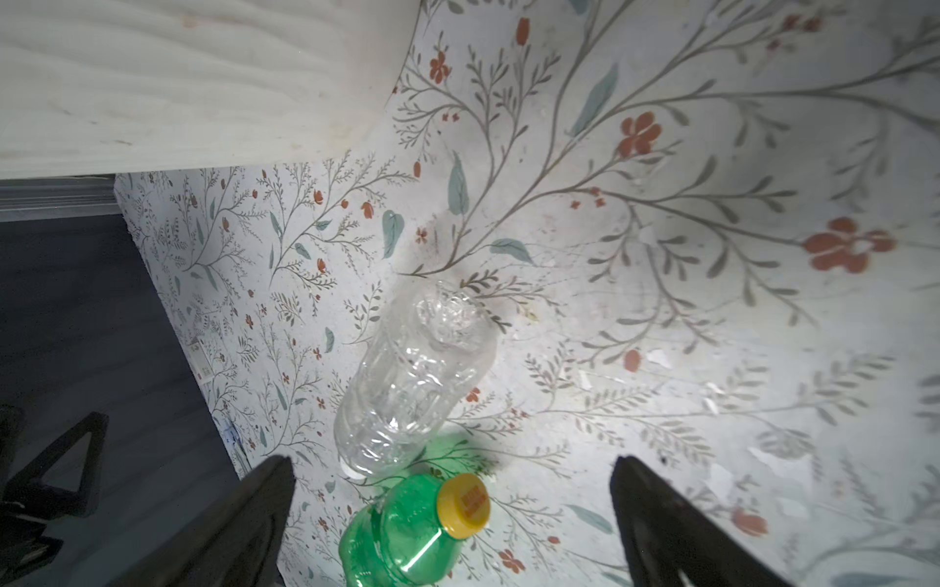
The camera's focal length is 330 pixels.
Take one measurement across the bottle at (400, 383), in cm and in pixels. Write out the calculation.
Real span ~ 12.6 cm
Edges: (339, 458), (470, 298)
Span in pixels = sqrt((470 - 339)**2 + (458 - 298)**2) = 207 px
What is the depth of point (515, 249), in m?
0.177
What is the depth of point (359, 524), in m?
0.252
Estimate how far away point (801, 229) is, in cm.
11.5
